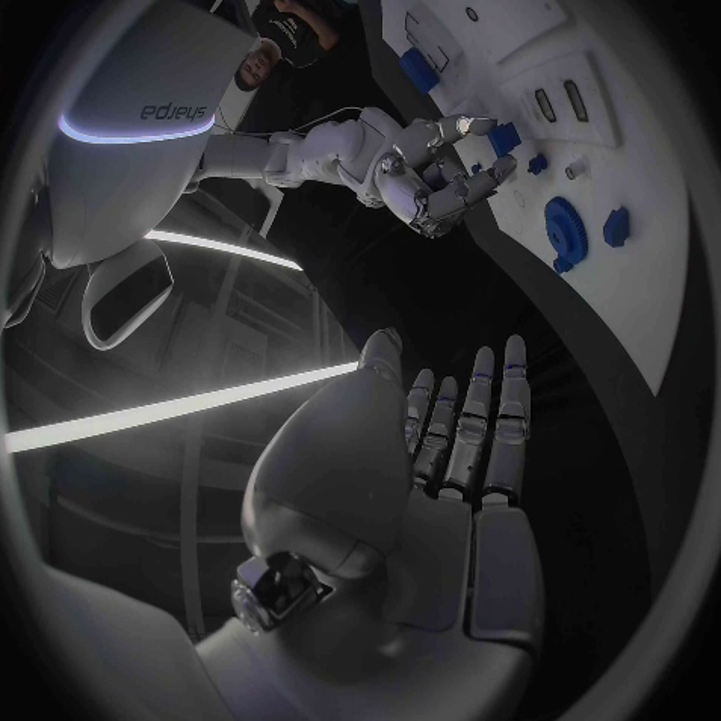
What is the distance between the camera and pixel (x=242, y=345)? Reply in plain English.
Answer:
Pixel (x=242, y=345) sits 7.7ft from the camera.
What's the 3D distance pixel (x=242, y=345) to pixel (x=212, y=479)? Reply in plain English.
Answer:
A string stretched from pixel (x=242, y=345) to pixel (x=212, y=479) would measure 4.5ft.
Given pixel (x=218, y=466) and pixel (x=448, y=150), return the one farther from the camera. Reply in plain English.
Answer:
Of pixel (x=218, y=466) and pixel (x=448, y=150), the one sitting further away is pixel (x=218, y=466).
